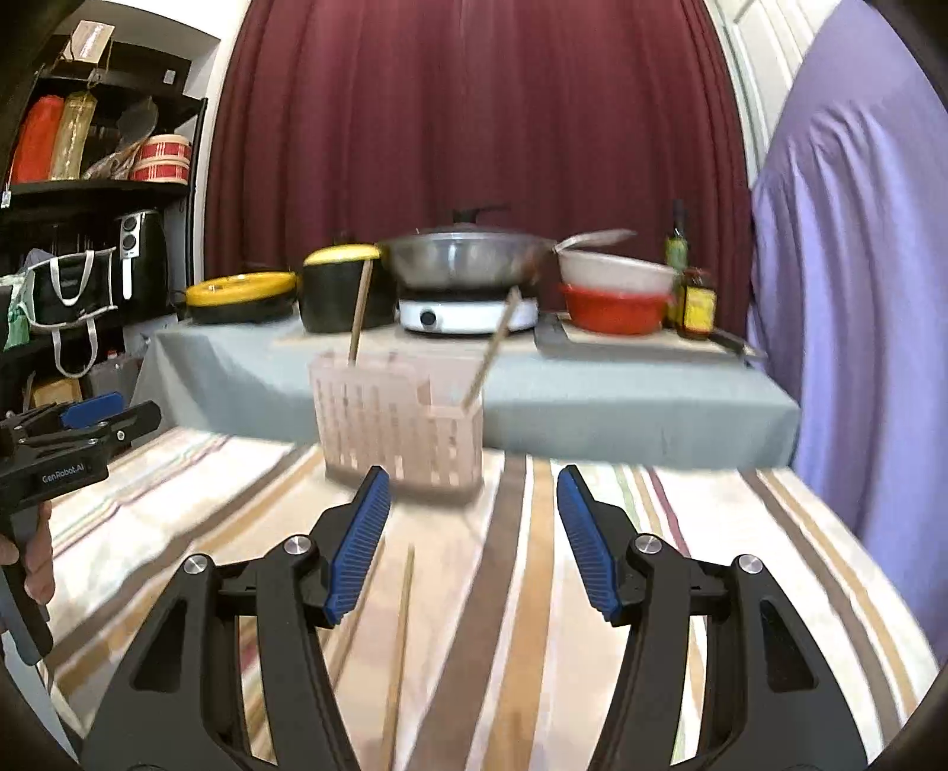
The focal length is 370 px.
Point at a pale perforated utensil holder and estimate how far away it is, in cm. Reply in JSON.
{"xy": [390, 410], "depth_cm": 34.6}
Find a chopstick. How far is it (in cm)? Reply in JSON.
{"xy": [400, 643], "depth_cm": 19.9}
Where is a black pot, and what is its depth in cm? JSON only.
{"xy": [330, 271], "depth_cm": 63.8}
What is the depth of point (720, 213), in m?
0.662
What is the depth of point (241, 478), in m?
0.388
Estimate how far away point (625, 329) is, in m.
0.569
